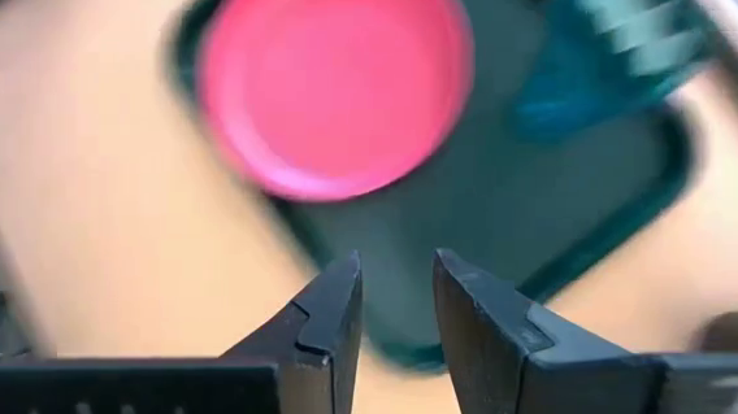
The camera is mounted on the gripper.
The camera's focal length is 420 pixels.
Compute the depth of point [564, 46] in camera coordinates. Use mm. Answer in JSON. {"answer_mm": 291}
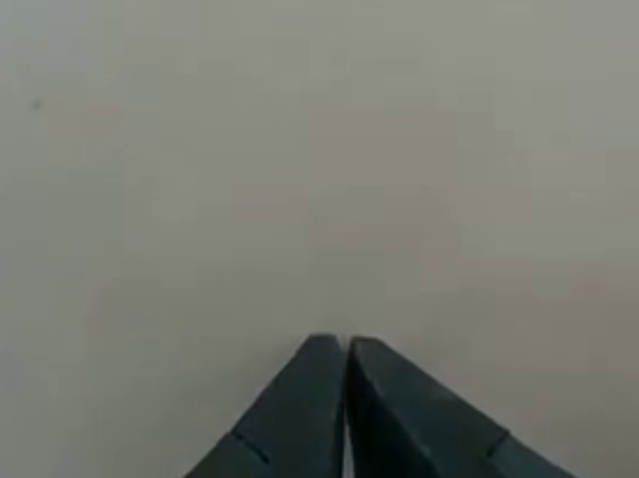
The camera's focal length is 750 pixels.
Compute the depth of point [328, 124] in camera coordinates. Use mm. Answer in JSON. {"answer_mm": 111}
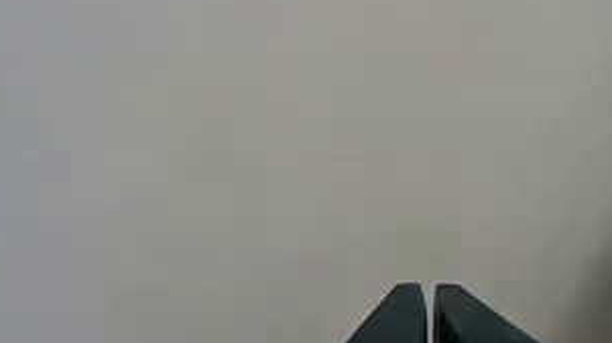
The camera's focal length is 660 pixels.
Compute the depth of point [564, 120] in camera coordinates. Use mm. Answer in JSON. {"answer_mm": 174}
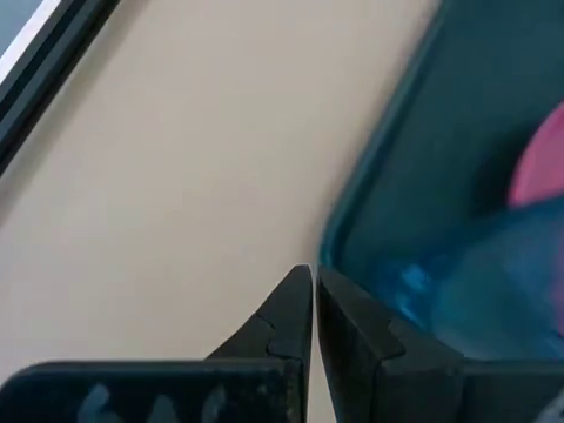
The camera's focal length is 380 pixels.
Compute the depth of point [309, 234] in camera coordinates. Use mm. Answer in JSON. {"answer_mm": 288}
